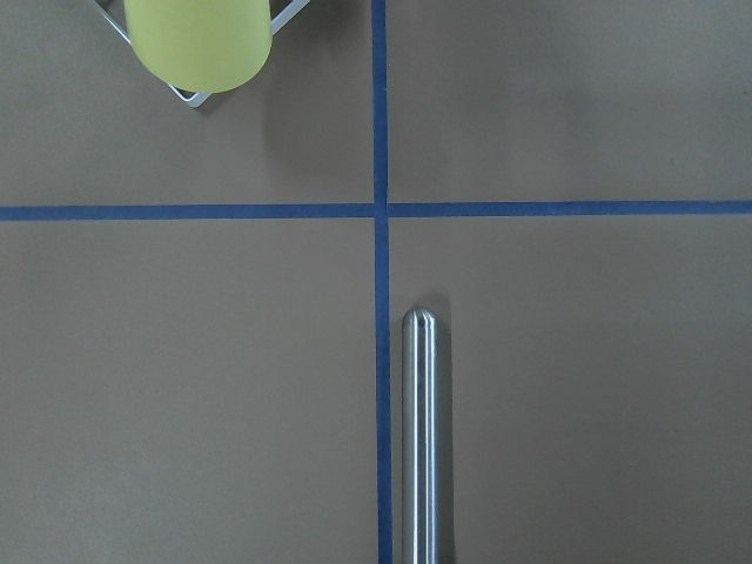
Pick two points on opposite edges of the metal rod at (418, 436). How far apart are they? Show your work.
Physical span ≈ 2.3 cm
Opposite edges: (403, 436), (436, 436)
Span in the image = 436 - 403 = 33 px
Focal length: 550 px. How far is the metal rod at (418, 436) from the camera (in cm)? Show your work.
Depth = focal length · physical span / span in the image = 550 · 2.3 / 33 = 38.3 cm
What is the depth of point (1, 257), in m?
0.38
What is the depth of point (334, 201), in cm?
38.0
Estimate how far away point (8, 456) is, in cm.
37.8
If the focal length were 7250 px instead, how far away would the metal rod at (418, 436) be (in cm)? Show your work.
Depth = focal length · physical span / span in the image = 7250 · 2.3 / 33 = 505.3 cm
